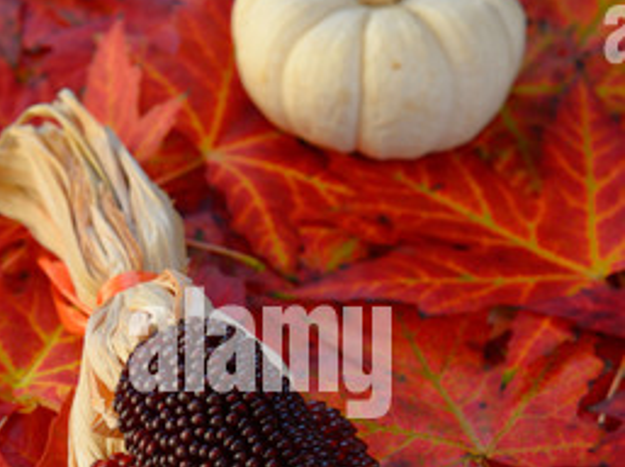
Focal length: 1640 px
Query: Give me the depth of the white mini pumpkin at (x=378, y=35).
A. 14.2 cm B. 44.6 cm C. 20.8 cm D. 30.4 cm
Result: B. 44.6 cm
